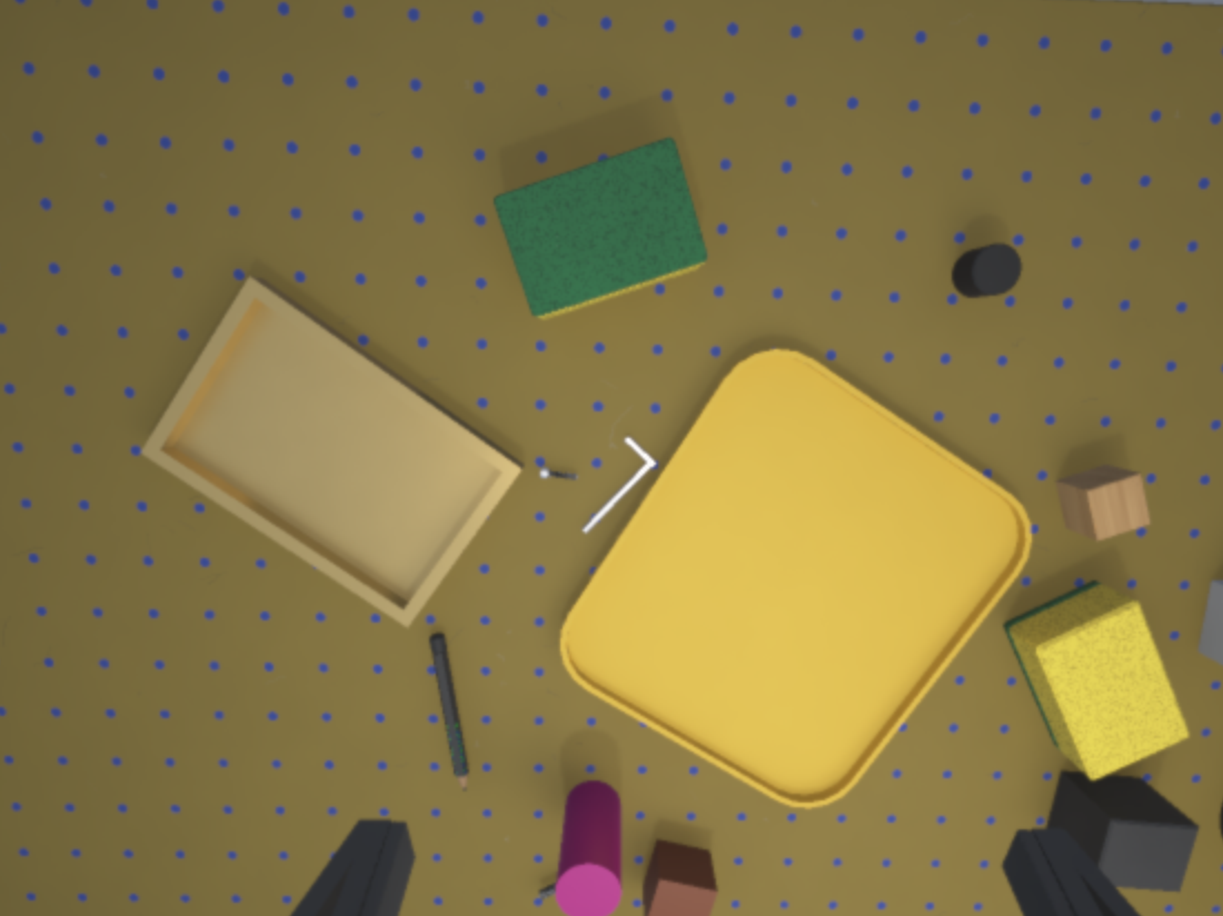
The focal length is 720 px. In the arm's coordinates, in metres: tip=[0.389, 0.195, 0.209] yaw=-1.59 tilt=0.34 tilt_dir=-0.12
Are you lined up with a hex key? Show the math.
Hex key: pixel (628, 485)
Spot straight below the gripper: (643, 475)
Offset right in the image ≈ -0.008 m
Offset up in the image ≈ -0.005 m
Image right, in the arm's axes = (cos(yaw), sin(yaw)) = (cos(-1.59), sin(-1.59)) = (-0.019, -1.000)
Image up, in the arm's axes = (-sin(yaw), cos(yaw)) = (1.000, -0.019)
Move = offset right * image right + offset up * image up = -0.008 * (-0.019, -1.000) + (-0.005) * (1.000, -0.019) = (-0.005, 0.008) m
Target = tip + move = (0.389, 0.195) + (-0.005, 0.008) = (0.384, 0.203) m
Distance to move = sqrt((-0.005)^2 + 0.008^2) = 0.009 m
Lined up (within 0.02 m)? 0.009 < 0.02, so yes
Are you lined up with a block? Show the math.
Block: pixel (679, 890)
Spot straight below the gripper: (643, 475)
Offset right in the image ≈ 0.023 m
Offset up in the image ≈ -0.239 m
Image right, in the arm's axes = (cos(yaw), sin(yaw)) = (cos(-1.59), sin(-1.59)) = (-0.019, -1.000)
Image up, in the arm's axes = (-sin(yaw), cos(yaw)) = (1.000, -0.019)
Move = offset right * image right + offset up * image up = 0.023 * (-0.019, -1.000) + (-0.239) * (1.000, -0.019) = (-0.239, -0.018) m
Target = tip + move = (0.389, 0.195) + (-0.239, -0.018) = (0.150, 0.177) m
Distance to move = sqrt((-0.239)^2 + (-0.018)^2) = 0.240 m
Lined up (within 0.02 m)? 0.240 >= 0.02, so no
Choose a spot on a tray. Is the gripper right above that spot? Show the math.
Tray: pixel (792, 581)
Spot straight below the gripper: (643, 475)
Offset right in the image ≈ 0.087 m
Offset up in the image ≈ -0.061 m
Image right, in the arm's axes = (cos(yaw), sin(yaw)) = (cos(-1.59), sin(-1.59)) = (-0.019, -1.000)
Image up, in the arm's axes = (-sin(yaw), cos(yaw)) = (1.000, -0.019)
Move = offset right * image right + offset up * image up = 0.087 * (-0.019, -1.000) + (-0.061) * (1.000, -0.019) = (-0.063, -0.086) m
Target = tip + move = (0.389, 0.195) + (-0.063, -0.086) = (0.326, 0.109) m
Distance to move = sqrt((-0.063)^2 + (-0.086)^2) = 0.107 m
Lined up (within 0.02 m)? 0.107 >= 0.02, so no
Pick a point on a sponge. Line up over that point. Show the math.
Sponge: pixel (601, 230)
Spot straight below the gripper: (643, 475)
Offset right in the image ≈ -0.021 m
Offset up in the image ≈ 0.124 m
Image right, in the arm's axes = (cos(yaw), sin(yaw)) = (cos(-1.59), sin(-1.59)) = (-0.019, -1.000)
Image up, in the arm's axes = (-sin(yaw), cos(yaw)) = (1.000, -0.019)
Move = offset right * image right + offset up * image up = -0.021 * (-0.019, -1.000) + 0.124 * (1.000, -0.019) = (0.124, 0.019) m
Target = tip + move = (0.389, 0.195) + (0.124, 0.019) = (0.513, 0.214) m
Distance to move = sqrt(0.124^2 + 0.019^2) = 0.125 m
Already lined up (within 0.02 m)? 0.125 >= 0.02, so no
